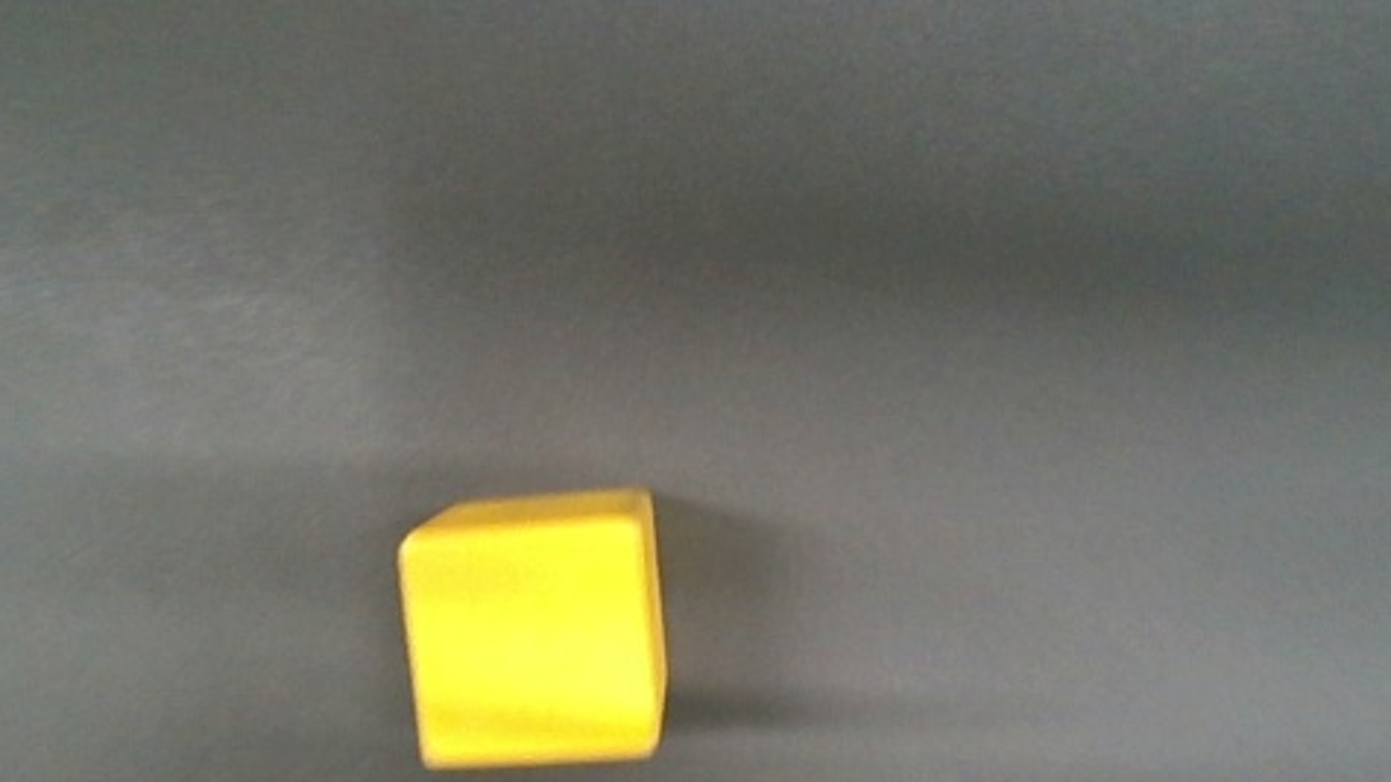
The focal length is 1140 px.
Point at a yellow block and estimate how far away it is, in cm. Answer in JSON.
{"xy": [528, 596], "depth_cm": 23.0}
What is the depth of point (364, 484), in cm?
27.8
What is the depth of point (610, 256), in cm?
26.7
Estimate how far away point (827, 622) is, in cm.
27.8
